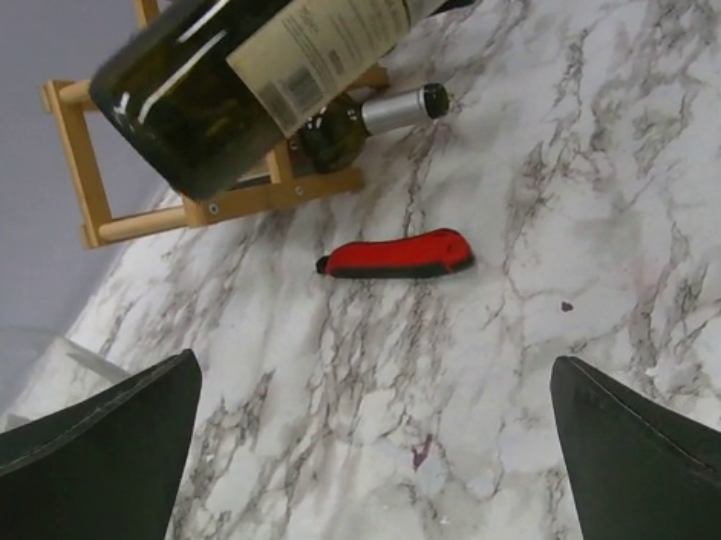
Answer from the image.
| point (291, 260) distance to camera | 60.2 centimeters. |
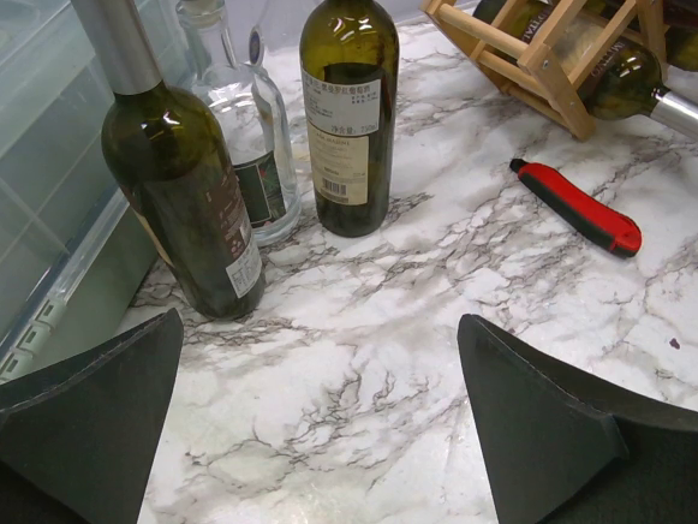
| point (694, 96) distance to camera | 59.5 centimeters. |
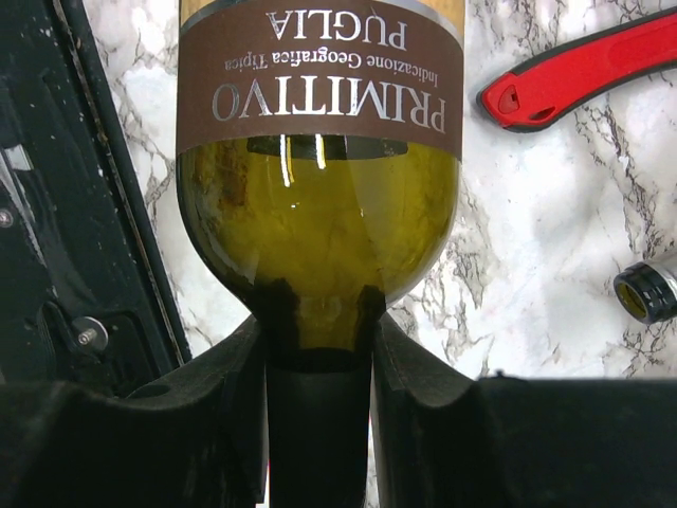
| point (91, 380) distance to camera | 30.3 centimeters. |
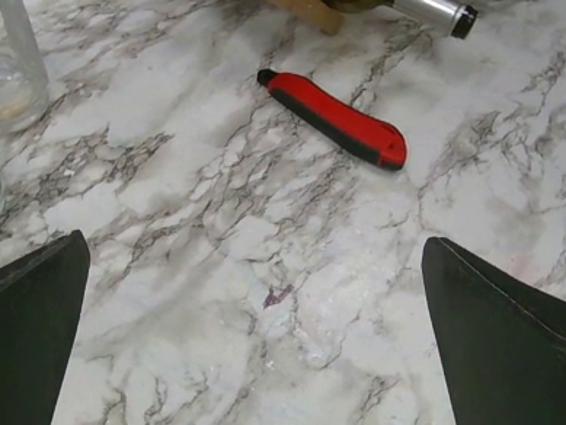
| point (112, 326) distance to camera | 40.9 centimeters. |
